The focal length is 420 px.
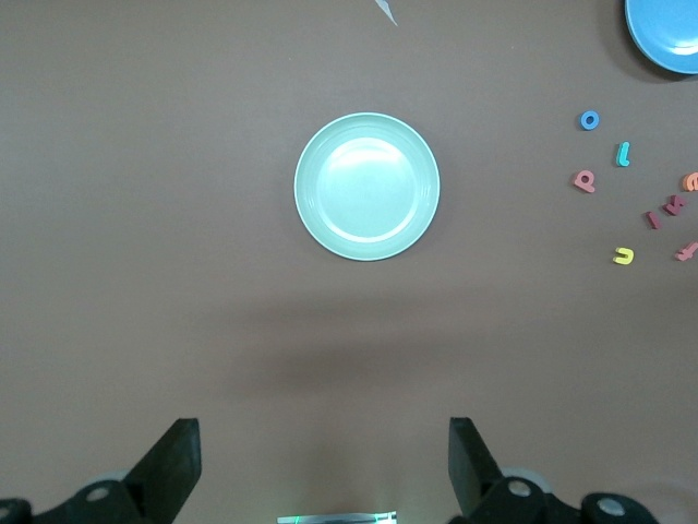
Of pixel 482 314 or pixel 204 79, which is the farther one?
pixel 482 314

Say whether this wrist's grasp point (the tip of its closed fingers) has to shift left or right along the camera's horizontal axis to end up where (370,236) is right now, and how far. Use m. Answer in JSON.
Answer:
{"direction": "right", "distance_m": 0.036}

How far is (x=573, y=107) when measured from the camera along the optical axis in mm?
585

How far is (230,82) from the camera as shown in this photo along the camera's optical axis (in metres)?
0.57

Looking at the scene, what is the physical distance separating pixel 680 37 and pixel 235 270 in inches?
27.14

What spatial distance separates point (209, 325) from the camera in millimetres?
629

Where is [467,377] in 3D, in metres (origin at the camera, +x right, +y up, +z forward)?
(0.177, -0.170, 0.649)

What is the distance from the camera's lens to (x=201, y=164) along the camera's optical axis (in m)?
0.59

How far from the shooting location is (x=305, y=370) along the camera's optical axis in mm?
643

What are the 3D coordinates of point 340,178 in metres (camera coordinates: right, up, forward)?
(-0.016, 0.123, 0.590)

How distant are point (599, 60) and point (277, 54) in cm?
44.0

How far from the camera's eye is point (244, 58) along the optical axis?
0.57m

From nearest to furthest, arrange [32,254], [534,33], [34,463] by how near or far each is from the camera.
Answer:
[534,33] → [32,254] → [34,463]

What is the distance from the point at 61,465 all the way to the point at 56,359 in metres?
0.18

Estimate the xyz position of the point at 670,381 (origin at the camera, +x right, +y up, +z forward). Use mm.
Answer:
(499, -180, 657)

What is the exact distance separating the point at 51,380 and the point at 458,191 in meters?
0.67

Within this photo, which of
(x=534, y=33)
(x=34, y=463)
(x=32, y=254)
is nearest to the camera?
(x=534, y=33)

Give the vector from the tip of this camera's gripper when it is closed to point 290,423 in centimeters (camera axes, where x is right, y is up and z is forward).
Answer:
(-8.6, -18.1, 49.3)

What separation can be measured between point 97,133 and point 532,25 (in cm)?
61.2

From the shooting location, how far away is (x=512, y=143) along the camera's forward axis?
592 millimetres

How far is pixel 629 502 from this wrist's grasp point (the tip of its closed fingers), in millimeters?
101

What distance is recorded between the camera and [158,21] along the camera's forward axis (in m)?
0.56

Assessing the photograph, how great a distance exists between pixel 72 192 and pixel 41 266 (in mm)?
120

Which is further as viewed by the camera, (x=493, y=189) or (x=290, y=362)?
(x=290, y=362)

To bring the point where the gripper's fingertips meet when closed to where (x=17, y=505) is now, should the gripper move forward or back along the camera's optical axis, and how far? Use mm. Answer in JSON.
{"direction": "back", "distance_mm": 67}

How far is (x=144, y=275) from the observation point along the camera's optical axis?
61.4 cm

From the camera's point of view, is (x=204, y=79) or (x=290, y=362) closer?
(x=204, y=79)
